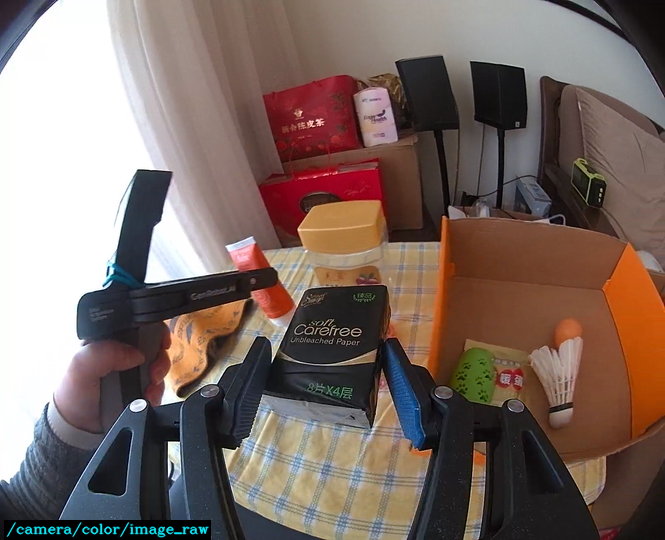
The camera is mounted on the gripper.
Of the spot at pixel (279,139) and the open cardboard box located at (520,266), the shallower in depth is the open cardboard box located at (520,266).
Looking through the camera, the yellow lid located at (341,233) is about 25.6 cm away.
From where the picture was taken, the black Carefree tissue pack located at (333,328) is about 12.5 cm away.
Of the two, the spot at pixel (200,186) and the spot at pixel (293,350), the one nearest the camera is the spot at pixel (293,350).
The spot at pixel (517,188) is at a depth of 76.6 cm.
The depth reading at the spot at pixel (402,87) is 61.7 cm.
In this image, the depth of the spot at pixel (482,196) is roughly 87.2 cm.
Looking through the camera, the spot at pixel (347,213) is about 27.1 cm away.
